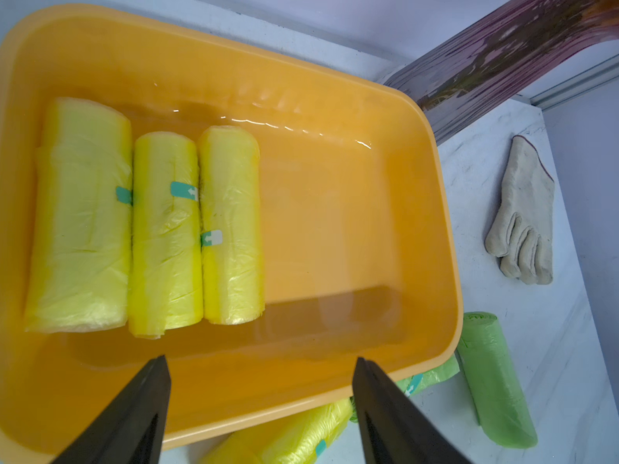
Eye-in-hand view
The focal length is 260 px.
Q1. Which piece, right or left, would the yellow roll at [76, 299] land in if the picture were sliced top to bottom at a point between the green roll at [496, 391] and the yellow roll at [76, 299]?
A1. left

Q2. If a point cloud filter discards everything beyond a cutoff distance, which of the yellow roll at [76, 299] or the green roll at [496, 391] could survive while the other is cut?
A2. the yellow roll

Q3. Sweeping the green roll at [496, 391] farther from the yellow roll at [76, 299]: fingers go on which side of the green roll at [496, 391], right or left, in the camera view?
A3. left

